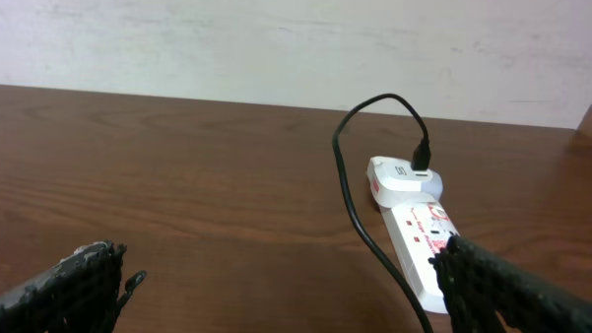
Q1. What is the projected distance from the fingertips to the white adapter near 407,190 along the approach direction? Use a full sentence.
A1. Along the gripper's pointing direction, the white adapter near 407,190 lies ahead of the fingertips by 21.3 cm.

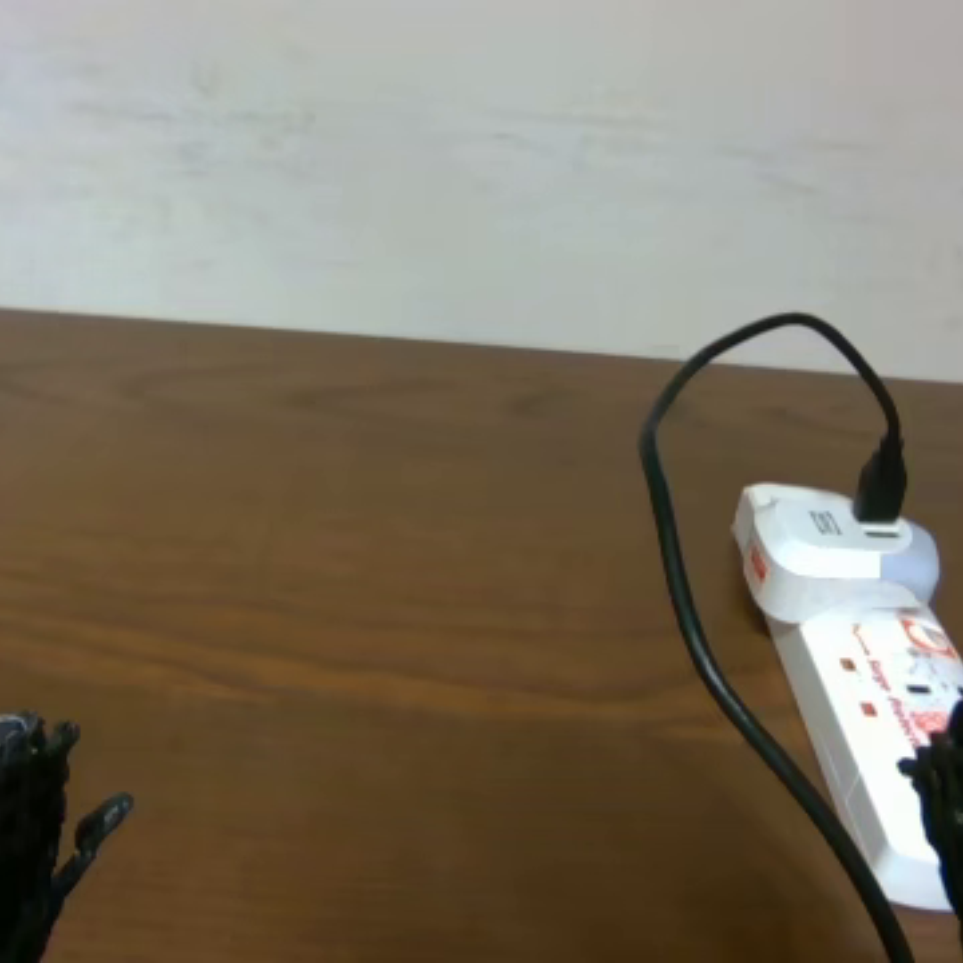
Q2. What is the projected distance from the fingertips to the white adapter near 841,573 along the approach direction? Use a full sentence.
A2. Along the gripper's pointing direction, the white adapter near 841,573 lies ahead of the fingertips by 21.3 cm.

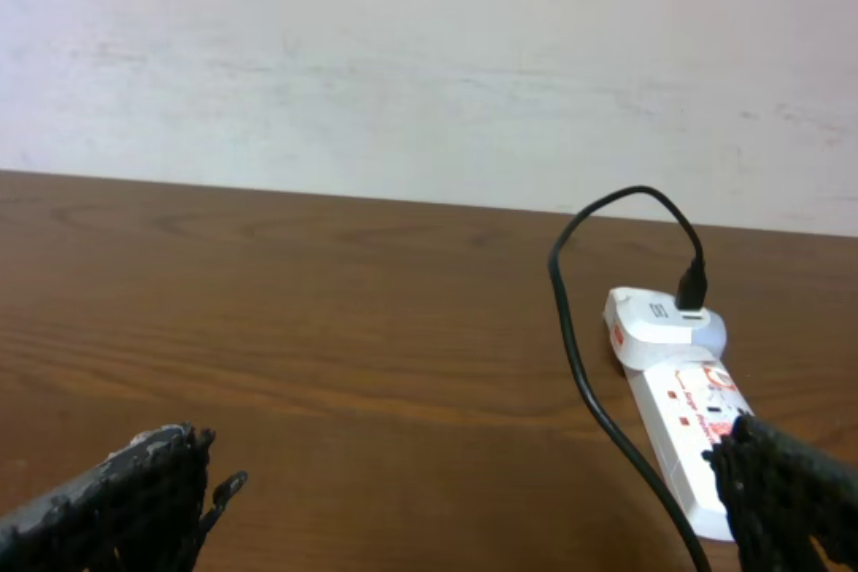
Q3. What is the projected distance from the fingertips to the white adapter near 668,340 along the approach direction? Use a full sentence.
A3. Along the gripper's pointing direction, the white adapter near 668,340 lies ahead of the fingertips by 21.3 cm.

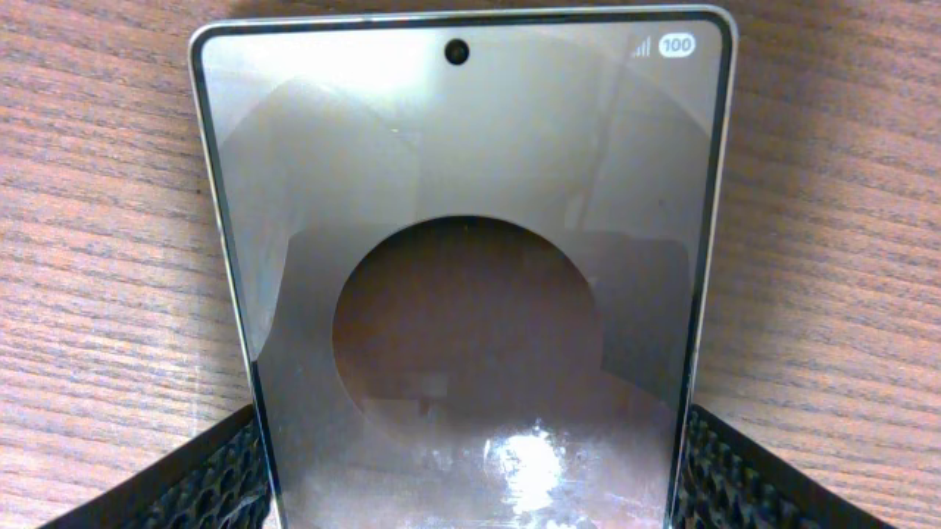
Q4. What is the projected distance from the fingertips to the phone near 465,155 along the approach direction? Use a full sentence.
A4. Along the gripper's pointing direction, the phone near 465,155 lies ahead of the fingertips by 0.7 cm.

